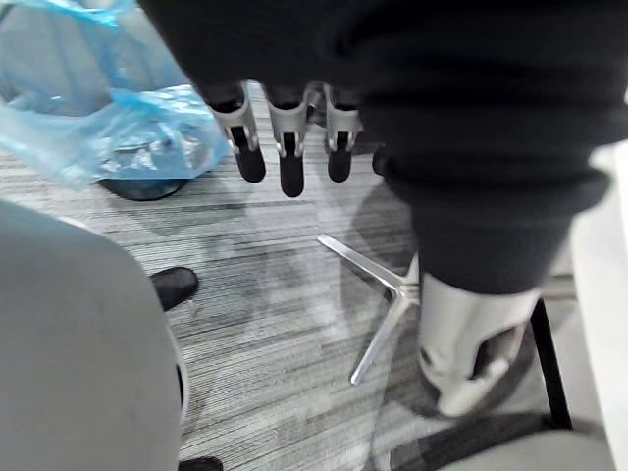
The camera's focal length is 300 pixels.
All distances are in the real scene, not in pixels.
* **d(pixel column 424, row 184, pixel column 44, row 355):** 16.9 centimetres
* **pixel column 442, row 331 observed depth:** 6.6 centimetres
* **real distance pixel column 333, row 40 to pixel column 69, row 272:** 18.0 centimetres
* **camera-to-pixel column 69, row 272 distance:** 15.7 centimetres
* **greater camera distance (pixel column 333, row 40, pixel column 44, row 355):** pixel column 44, row 355
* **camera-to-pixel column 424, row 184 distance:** 5.1 centimetres
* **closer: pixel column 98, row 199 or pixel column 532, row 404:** pixel column 98, row 199
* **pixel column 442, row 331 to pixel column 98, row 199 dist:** 62.4 centimetres
